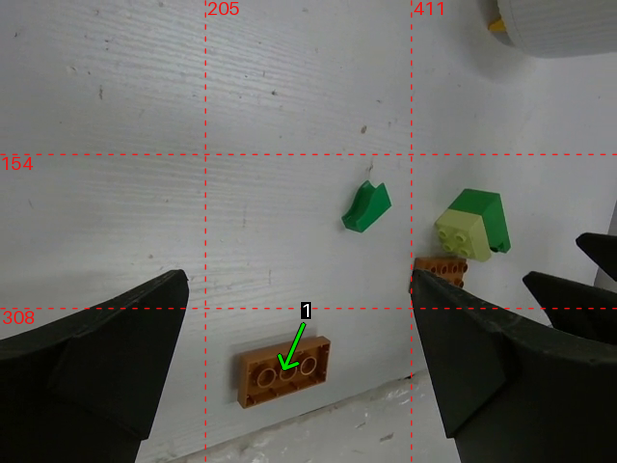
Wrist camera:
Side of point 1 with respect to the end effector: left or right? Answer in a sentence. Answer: To bring the tool in line with point 1, nudge it left.
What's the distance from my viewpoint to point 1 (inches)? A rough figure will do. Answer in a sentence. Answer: The camera is separated from point 1 by 10 inches.
